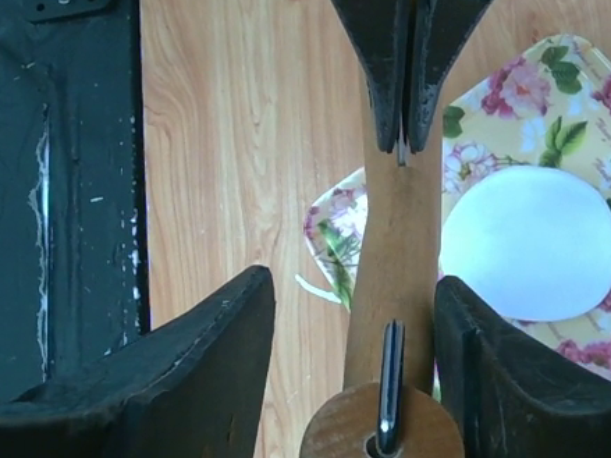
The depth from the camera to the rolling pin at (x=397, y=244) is 6 inches.
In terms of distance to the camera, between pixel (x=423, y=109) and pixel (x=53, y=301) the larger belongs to pixel (x=53, y=301).
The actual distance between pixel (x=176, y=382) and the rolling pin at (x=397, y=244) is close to 3 inches.
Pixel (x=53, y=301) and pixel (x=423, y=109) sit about 13 inches from each other.
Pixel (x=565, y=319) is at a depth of 13 inches.
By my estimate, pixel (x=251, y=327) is 5 inches from the camera.
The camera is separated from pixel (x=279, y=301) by 15 inches.
